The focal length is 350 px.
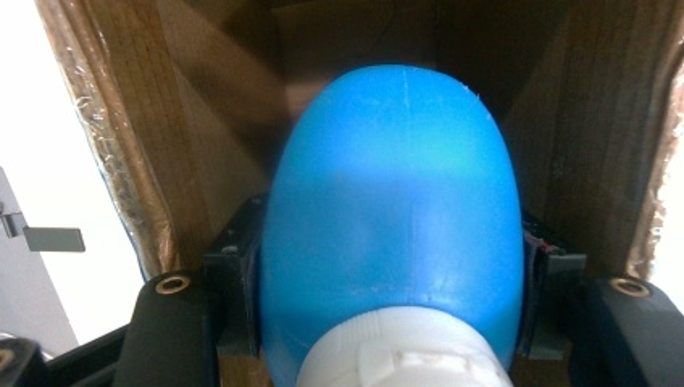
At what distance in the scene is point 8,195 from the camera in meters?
0.272

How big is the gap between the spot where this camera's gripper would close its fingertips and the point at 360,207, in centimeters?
4.6

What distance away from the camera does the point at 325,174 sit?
71 mm

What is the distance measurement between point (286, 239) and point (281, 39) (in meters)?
0.185

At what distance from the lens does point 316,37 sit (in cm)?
22.2

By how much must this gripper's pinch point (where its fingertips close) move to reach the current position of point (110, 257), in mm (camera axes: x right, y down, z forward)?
(-197, 43, 167)

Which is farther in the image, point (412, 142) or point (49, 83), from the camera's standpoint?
point (49, 83)

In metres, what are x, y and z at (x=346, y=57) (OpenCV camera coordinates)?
(0.002, -0.089, 0.226)

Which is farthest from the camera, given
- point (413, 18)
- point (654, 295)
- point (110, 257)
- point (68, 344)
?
point (68, 344)

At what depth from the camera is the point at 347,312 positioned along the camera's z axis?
0.065m

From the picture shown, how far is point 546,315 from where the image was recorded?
0.075 m

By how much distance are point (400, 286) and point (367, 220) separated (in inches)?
0.54

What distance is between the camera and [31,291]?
0.296 meters

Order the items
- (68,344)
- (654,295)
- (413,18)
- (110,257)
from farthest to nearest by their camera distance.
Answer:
(68,344), (110,257), (413,18), (654,295)

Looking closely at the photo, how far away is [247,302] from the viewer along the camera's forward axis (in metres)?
0.073

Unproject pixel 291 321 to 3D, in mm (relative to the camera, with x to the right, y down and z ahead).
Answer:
(-10, 26, 70)

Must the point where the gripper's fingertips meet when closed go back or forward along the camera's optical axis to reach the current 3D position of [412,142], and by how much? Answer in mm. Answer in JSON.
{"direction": "back", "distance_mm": 42}

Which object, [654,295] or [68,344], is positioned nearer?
[654,295]

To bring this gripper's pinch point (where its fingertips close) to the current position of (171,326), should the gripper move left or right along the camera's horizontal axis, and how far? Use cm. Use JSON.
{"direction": "left", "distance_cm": 3.8}

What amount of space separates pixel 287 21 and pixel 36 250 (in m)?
0.272

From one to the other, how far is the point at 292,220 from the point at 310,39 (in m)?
0.182

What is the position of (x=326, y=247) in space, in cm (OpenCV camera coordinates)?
(-0.3, 1.0, 6.9)

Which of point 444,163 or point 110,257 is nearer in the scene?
point 444,163

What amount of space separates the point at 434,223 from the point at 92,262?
1.028ft

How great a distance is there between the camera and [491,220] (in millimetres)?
72

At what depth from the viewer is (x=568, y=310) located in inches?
2.86
